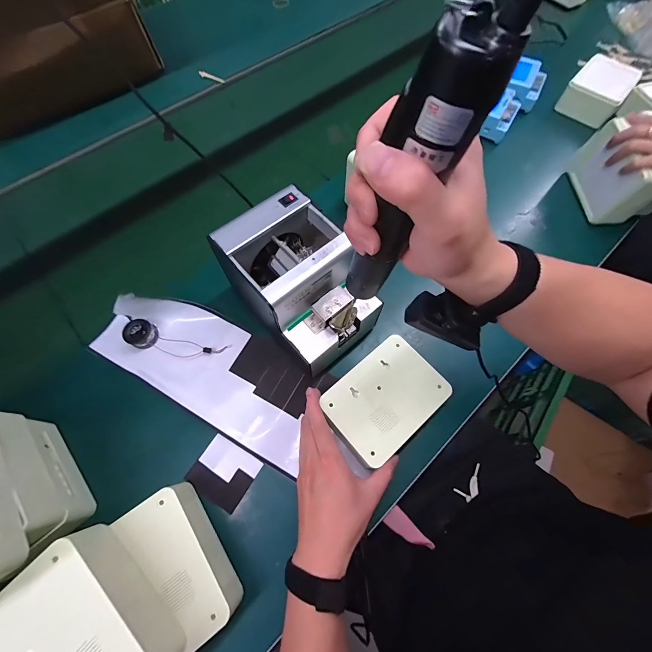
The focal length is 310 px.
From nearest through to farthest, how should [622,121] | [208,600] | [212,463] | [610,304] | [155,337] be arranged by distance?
[610,304] < [208,600] < [212,463] < [155,337] < [622,121]

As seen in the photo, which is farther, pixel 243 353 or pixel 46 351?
pixel 46 351

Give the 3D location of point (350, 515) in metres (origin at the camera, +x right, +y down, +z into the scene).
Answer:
(0.024, 0.189, 0.307)

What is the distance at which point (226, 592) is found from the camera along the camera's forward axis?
0.30 m

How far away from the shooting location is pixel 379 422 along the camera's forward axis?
0.36 m

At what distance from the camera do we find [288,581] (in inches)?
11.80

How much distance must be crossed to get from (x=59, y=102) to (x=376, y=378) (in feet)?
2.82

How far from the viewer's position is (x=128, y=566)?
0.29m

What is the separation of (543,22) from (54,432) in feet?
4.62

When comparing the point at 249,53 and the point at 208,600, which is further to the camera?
the point at 249,53

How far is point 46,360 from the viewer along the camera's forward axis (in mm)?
562

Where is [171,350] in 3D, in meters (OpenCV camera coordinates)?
(-0.221, 0.034, 0.440)

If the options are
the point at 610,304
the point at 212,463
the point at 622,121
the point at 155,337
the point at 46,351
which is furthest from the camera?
the point at 46,351

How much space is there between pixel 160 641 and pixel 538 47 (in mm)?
1326

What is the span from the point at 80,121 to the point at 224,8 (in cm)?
50.8

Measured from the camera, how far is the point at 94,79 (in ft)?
2.13

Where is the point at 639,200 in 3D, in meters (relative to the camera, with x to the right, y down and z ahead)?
(0.493, -0.196, 0.483)

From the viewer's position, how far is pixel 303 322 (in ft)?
1.24

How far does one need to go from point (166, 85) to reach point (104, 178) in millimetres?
312

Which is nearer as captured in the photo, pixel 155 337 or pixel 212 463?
pixel 212 463

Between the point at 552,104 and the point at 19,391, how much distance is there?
45.25 inches

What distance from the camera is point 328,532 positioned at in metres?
0.30

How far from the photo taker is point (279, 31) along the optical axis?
78.5 cm
